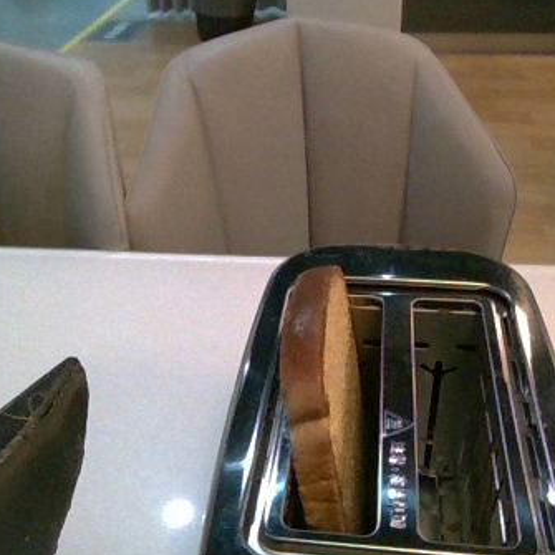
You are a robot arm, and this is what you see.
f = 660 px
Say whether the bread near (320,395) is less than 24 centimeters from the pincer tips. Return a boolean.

true

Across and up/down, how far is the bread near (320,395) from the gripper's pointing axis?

0.1 centimeters left and 12.1 centimeters down

